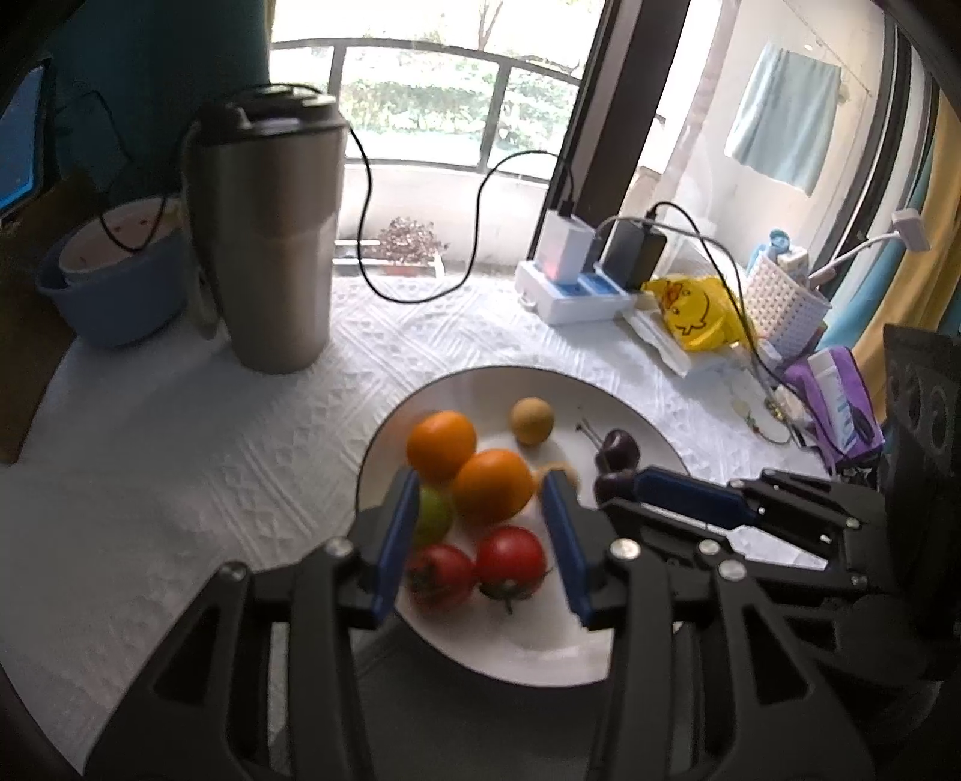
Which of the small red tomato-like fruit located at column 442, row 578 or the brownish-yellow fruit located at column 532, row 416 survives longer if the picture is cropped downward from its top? The small red tomato-like fruit
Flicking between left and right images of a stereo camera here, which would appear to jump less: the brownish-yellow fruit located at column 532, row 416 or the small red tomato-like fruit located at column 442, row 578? The brownish-yellow fruit
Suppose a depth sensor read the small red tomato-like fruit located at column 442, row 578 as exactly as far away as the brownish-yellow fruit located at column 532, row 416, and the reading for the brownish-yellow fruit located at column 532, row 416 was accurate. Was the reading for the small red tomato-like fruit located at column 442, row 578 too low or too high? Too high
